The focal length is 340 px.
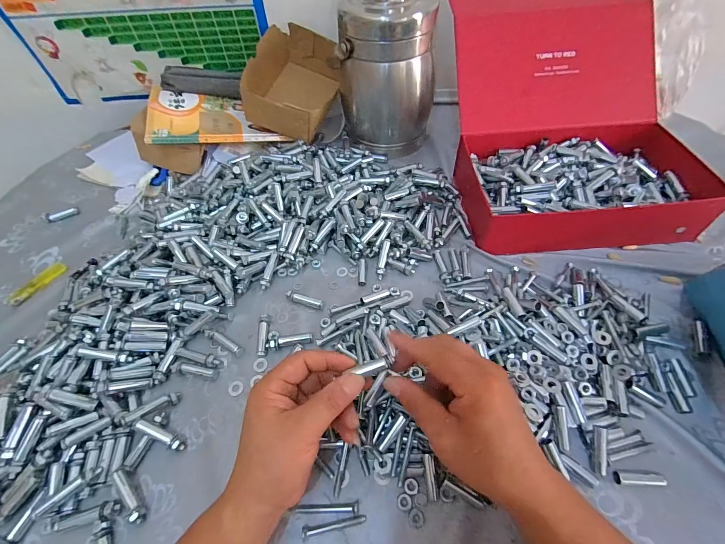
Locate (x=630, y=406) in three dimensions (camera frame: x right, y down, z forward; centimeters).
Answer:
(27.3, 13.7, 34.5)

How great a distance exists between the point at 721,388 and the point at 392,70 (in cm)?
57.3

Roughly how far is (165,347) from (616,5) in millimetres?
783

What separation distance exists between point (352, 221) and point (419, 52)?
0.280 metres

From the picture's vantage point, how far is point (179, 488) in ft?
1.073

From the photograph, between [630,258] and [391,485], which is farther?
[630,258]

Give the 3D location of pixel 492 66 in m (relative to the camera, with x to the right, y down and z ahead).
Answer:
(0.199, -0.313, 0.517)

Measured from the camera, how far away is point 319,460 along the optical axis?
1.079 feet

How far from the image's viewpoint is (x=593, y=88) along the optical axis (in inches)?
20.02

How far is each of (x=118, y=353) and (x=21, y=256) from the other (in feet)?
1.020

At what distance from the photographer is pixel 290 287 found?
0.461 meters

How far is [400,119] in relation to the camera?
586mm

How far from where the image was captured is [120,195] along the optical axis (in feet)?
1.932

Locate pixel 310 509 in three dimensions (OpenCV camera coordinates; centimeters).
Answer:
(-4.8, 21.7, 30.9)

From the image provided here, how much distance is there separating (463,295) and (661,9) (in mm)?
539

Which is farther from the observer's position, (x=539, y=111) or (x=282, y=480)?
(x=539, y=111)

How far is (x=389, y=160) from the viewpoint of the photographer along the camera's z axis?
2.062 ft

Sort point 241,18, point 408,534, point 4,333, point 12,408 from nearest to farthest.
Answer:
point 408,534 → point 12,408 → point 4,333 → point 241,18

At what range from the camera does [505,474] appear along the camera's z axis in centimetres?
22.9

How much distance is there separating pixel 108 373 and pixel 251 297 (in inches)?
6.77

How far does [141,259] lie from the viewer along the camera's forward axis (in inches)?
18.16

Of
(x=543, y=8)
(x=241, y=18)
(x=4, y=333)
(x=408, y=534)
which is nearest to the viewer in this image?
(x=408, y=534)

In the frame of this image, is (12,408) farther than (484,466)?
Yes
